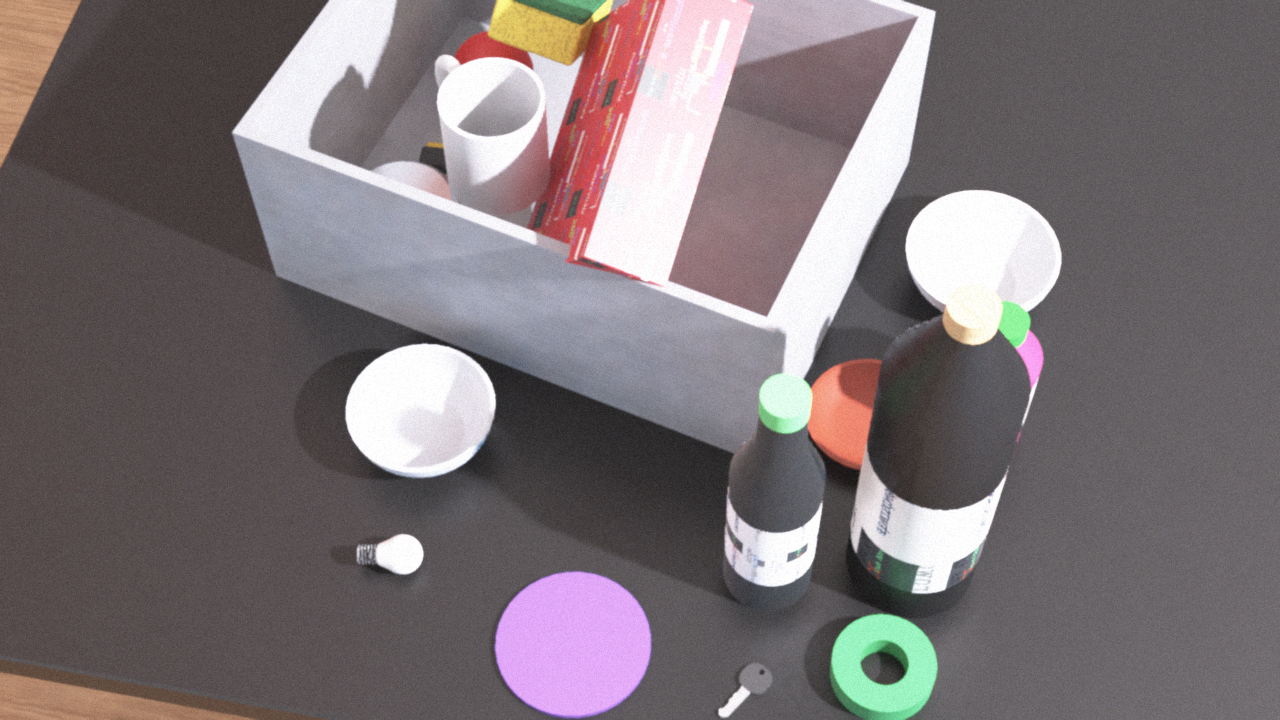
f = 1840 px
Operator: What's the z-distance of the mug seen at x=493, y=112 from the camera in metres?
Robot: 1.31 m
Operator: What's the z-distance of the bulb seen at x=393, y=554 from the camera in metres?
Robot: 1.24 m
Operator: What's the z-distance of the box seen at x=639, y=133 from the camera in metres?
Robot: 1.18 m
